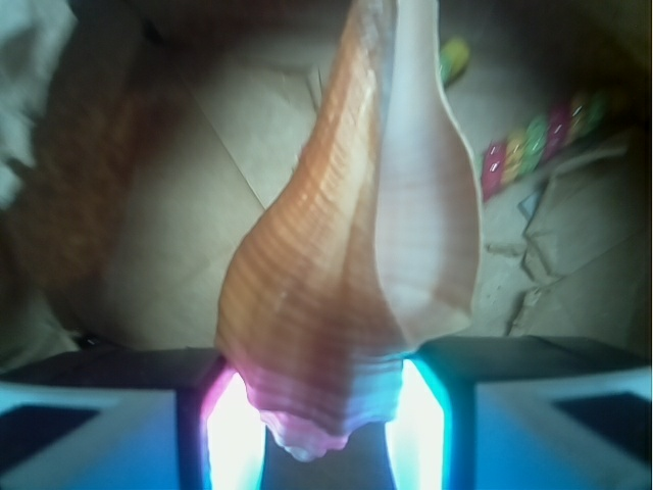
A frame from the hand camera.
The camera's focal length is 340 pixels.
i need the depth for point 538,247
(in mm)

136

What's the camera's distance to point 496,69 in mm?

140

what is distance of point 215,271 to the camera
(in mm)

156

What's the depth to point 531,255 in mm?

137

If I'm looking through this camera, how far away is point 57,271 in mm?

166

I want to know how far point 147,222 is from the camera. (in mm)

161

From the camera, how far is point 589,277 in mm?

133

